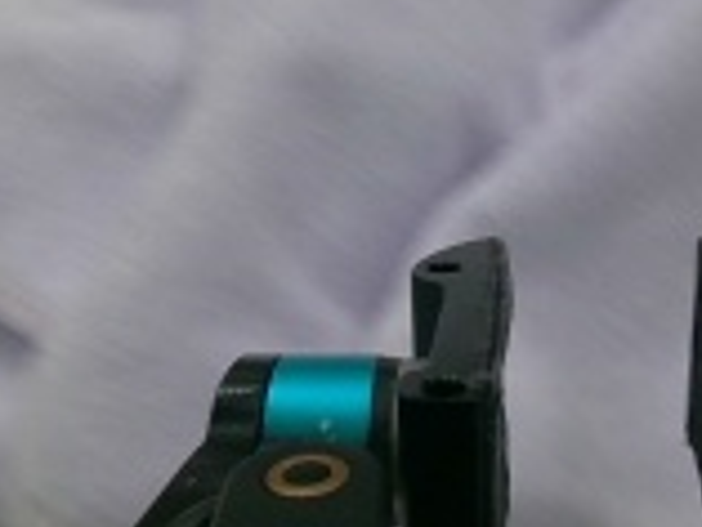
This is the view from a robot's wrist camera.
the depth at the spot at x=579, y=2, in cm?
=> approximately 23.0 cm
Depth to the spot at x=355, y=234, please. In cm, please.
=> approximately 19.5 cm
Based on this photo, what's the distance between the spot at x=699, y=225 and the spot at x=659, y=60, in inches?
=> approximately 1.5 in
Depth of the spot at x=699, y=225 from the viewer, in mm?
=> approximately 193 mm
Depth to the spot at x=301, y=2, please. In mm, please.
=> approximately 221 mm
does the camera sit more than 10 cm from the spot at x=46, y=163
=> yes
